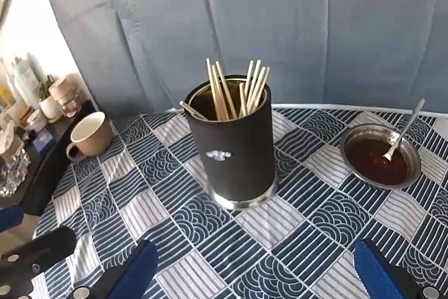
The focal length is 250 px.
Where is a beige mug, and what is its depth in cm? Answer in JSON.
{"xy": [93, 135], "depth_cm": 43.5}
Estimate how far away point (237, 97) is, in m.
0.319
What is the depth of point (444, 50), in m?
0.324
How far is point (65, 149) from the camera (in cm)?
45.7
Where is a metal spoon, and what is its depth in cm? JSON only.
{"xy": [420, 105], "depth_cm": 37.9}
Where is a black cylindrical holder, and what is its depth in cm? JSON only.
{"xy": [234, 150], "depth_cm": 28.3}
